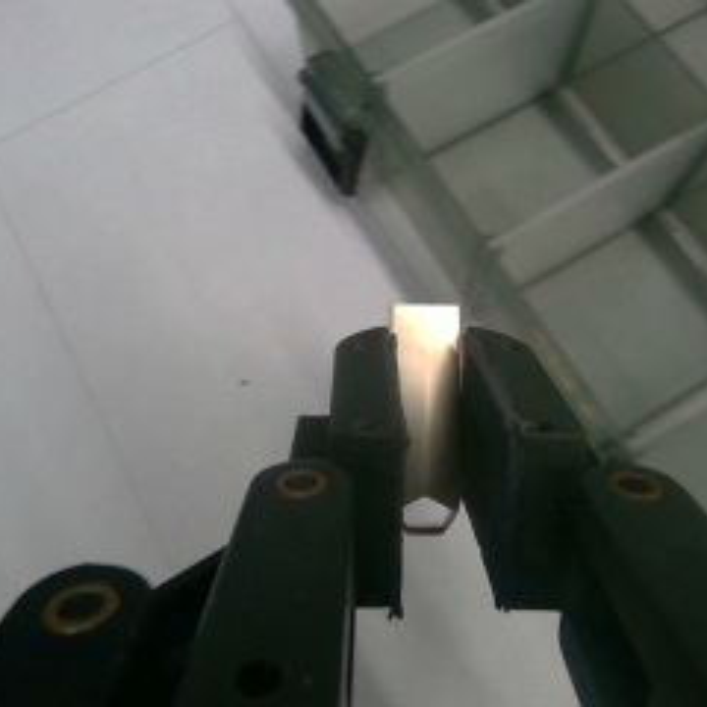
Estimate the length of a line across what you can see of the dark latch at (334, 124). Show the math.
Real size ≈ 3.5 cm
Edges: (334, 51), (334, 181)
Size in the image = 181 - 51 = 130 px
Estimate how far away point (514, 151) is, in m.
0.185
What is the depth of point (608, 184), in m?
0.136
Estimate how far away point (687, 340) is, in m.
0.167
